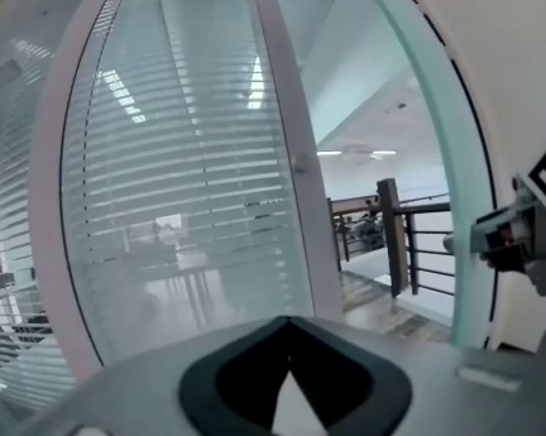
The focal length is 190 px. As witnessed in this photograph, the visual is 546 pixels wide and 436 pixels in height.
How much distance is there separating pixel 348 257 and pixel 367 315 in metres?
1.590

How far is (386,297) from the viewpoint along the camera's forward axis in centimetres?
167.5

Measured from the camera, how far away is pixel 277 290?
0.280 m

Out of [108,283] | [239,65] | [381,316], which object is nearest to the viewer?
[108,283]

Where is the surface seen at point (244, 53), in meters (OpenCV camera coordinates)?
(-0.053, -0.300, 0.284)

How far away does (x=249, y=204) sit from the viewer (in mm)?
277

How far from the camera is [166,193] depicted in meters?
0.250

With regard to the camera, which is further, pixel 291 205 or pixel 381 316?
pixel 381 316

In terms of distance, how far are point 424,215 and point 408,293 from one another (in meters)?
0.731

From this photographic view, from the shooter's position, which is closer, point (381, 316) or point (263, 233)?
point (263, 233)

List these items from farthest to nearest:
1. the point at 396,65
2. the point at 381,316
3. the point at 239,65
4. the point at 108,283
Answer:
the point at 381,316 → the point at 396,65 → the point at 239,65 → the point at 108,283

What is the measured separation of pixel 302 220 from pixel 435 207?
1.530 metres

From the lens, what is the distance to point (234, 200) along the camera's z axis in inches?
10.73

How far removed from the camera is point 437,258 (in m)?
1.256

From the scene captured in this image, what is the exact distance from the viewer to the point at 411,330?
107.9 centimetres

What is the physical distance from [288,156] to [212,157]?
4.56 inches

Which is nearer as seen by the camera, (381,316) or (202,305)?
(202,305)

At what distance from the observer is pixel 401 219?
5.039 feet

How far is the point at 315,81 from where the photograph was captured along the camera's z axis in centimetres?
232.4

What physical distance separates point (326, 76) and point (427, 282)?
100.95 inches

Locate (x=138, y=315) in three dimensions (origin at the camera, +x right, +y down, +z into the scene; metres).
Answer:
(-0.200, 0.143, 0.230)

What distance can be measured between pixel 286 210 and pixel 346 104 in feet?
7.066

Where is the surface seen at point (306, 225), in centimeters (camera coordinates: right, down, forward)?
(5.2, 1.2, 29.1)
